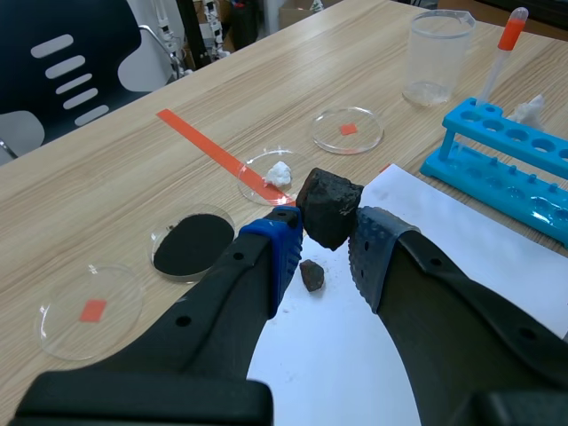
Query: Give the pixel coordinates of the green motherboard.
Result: not in the image
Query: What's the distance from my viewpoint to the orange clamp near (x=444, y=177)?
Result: not in this picture
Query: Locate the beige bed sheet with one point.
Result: beige bed sheet not found
